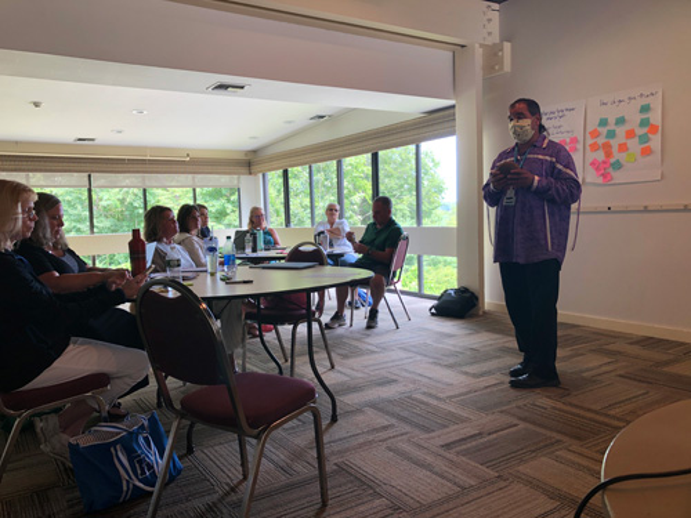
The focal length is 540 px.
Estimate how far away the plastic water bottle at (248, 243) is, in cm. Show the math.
Edge pixels: (248, 232), (248, 254)
Real size ≈ 22.2 cm
Apparent size = 254 - 232 = 22 px
Depth = focal length · real size / apparent size = 540 · 22.2 / 22 = 544.9 cm
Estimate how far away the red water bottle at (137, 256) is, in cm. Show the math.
Edge pixels: (135, 228), (138, 275)
Real size ≈ 21.1 cm
Apparent size = √((138 - 135)² + (275 - 228)²) = 47 px
Depth = focal length · real size / apparent size = 540 · 21.1 / 47 = 242.4 cm
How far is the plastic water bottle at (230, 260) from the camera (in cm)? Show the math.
Edge pixels: (230, 235), (230, 279)
Real size ≈ 24.2 cm
Apparent size = 279 - 235 = 44 px
Depth = focal length · real size / apparent size = 540 · 24.2 / 44 = 297.0 cm
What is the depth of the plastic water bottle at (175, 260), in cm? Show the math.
Edge pixels: (172, 244), (174, 279)
Real size ≈ 17.0 cm
Apparent size = √((174 - 172)² + (279 - 244)²) = 35 px
Depth = focal length · real size / apparent size = 540 · 17.0 / 35 = 262.3 cm
